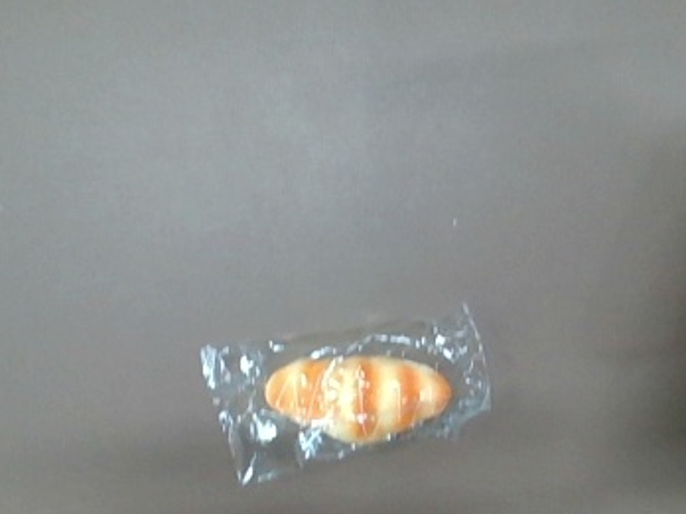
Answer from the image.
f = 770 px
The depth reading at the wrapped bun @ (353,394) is 54.5 centimetres.
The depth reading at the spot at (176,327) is 55.7 centimetres.
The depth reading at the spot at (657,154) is 57.2 centimetres.
